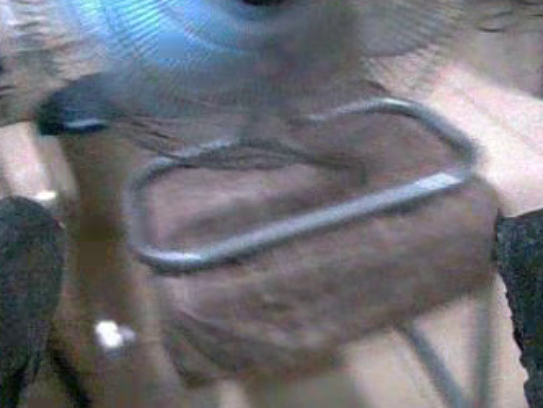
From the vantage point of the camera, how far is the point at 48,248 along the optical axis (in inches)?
3.66

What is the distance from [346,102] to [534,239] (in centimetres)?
78.0

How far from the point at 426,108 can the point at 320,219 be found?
0.801ft

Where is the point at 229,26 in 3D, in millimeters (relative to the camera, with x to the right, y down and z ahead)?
(-38, -154, 572)

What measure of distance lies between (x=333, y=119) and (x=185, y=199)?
0.220m

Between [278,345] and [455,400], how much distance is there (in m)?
0.362

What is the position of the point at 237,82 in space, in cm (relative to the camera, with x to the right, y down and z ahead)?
(-3.3, -11.3, 61.2)

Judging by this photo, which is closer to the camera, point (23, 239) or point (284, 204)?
point (23, 239)

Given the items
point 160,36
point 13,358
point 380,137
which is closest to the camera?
point 13,358

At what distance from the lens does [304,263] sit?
2.150 ft

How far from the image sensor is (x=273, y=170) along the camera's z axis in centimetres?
77.4

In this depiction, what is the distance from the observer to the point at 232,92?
2.033ft

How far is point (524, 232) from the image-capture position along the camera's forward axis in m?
0.093

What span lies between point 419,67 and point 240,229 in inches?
9.55

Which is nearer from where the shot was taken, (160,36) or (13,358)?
(13,358)

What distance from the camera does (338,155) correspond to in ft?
2.536

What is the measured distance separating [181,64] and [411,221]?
0.279 metres

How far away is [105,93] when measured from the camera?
2.038 feet

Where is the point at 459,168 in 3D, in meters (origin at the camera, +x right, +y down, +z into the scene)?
(0.197, -0.037, 0.708)

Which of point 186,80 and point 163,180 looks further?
point 163,180

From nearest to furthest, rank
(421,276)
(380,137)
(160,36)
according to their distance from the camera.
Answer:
(160,36) → (421,276) → (380,137)

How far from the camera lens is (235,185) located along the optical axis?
0.764 meters

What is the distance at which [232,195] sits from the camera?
0.749 m
